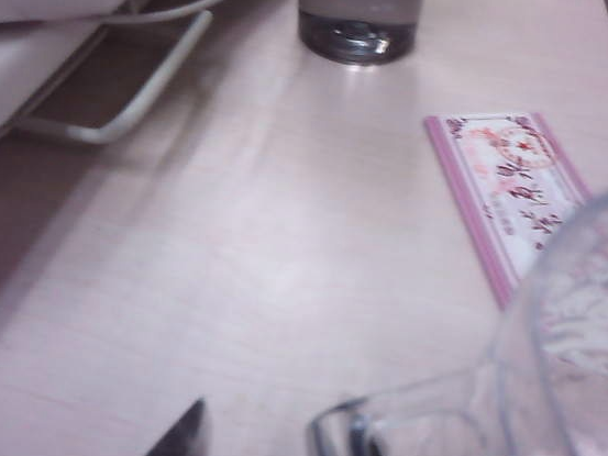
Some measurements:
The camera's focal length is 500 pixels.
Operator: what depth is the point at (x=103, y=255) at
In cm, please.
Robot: The depth is 18.9cm.
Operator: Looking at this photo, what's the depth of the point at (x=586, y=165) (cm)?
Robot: Roughly 23.1cm.
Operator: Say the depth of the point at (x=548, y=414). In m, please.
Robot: That's 0.152m.
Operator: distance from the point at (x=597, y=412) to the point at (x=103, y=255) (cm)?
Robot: It comes to 17.6cm.
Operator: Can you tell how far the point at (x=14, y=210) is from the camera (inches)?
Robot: Close to 7.9in.
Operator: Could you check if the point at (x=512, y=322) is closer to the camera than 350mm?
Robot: yes
